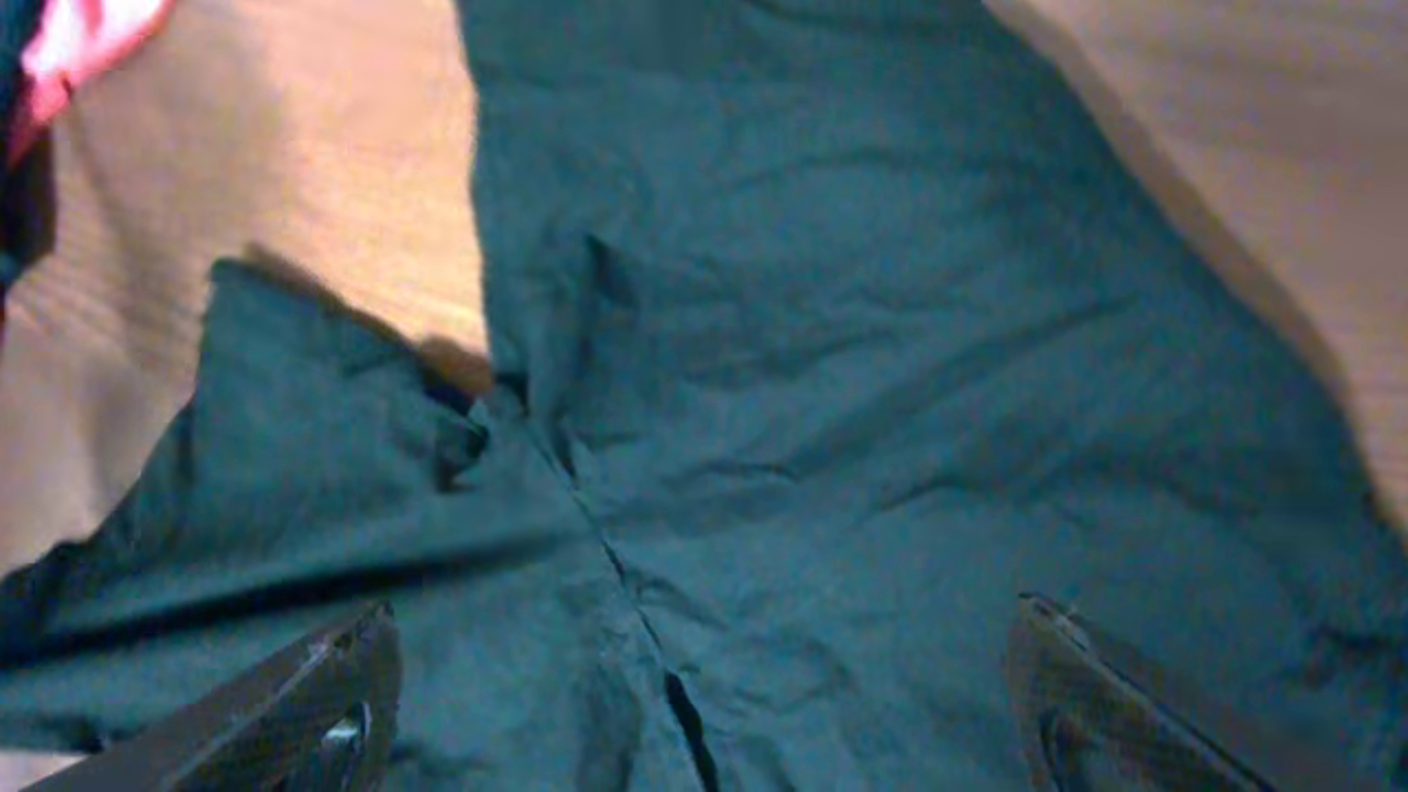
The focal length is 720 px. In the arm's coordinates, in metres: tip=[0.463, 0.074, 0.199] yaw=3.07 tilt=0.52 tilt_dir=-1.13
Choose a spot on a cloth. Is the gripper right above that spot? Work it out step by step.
Cloth: pixel (892, 394)
Where the gripper would land: (835, 487)
Gap right in the image ≈ 0.022 m
Gap up in the image ≈ 0.039 m
Image right, in the arm's axes = (cos(yaw), sin(yaw)) = (cos(3.07), sin(3.07)) = (-0.997, 0.072)
Image up, in the arm's axes = (-sin(yaw), cos(yaw)) = (-0.072, -0.997)
Move = gap right · image right + gap up · image up = 0.022 · (-0.997, 0.072) + 0.039 · (-0.072, -0.997) = (-0.025, -0.037) m
Target = tip + move = (0.463, 0.074) + (-0.025, -0.037) = (0.438, 0.037) m
Length of the move = √((-0.025)² + (-0.037)²) = 0.045 m
Lined up (within 0.02 m)? 0.045 ≥ 0.02, so no
